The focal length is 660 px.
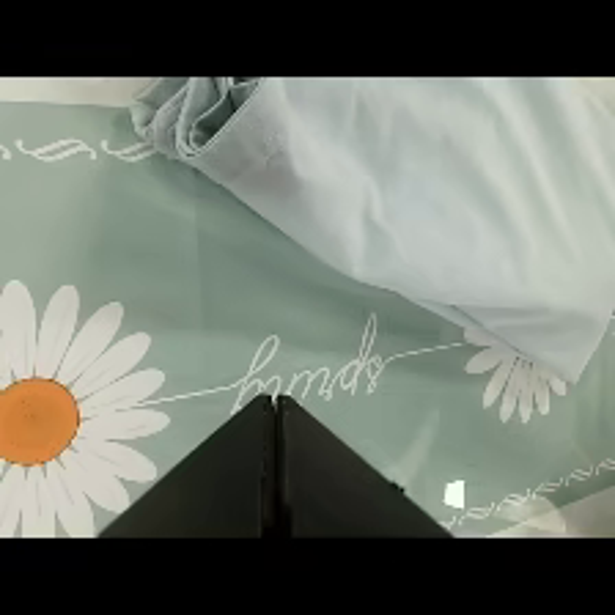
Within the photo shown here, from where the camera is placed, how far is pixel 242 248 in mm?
322

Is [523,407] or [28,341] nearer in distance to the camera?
[28,341]

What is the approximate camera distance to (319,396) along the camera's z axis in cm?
35.2

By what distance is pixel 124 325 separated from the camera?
0.966 feet

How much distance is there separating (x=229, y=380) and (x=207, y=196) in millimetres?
89

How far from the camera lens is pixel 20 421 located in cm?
27.5

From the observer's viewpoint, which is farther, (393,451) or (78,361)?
(393,451)

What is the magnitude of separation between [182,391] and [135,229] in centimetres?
7.8

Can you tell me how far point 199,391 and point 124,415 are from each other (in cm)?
3.7

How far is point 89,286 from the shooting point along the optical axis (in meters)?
0.285

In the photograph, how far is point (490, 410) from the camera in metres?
0.423

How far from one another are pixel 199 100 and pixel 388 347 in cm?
16.8

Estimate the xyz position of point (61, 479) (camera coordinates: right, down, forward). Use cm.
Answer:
(-9.7, 7.0, 28.5)

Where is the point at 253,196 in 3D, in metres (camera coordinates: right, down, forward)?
(-0.015, -0.056, 0.305)

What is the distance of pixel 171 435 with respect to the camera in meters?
0.310

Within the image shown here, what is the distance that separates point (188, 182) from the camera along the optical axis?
30.5 cm

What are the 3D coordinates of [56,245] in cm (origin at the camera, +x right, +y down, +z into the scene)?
(-9.7, -3.0, 27.6)

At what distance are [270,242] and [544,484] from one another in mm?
274

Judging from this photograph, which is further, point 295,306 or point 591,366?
point 591,366

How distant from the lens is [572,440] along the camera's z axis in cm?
47.0

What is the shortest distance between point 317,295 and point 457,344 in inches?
4.26
